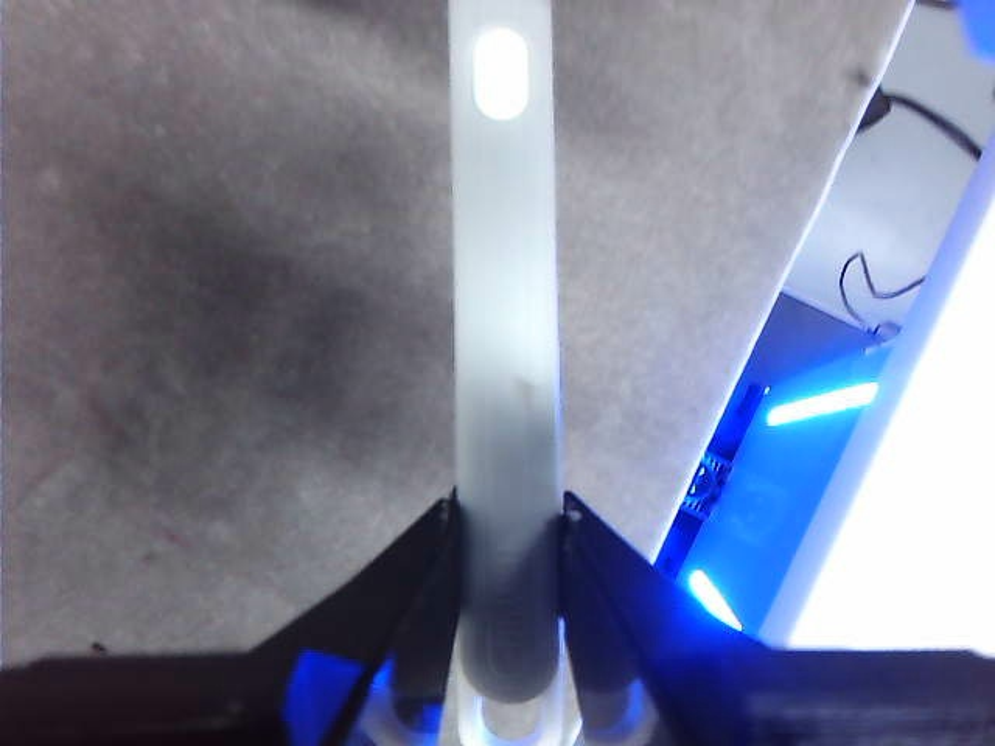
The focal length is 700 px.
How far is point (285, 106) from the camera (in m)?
0.24
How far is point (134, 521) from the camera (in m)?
0.23
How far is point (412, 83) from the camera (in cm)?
24.2
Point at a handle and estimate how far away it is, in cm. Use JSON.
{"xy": [501, 311], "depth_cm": 11.4}
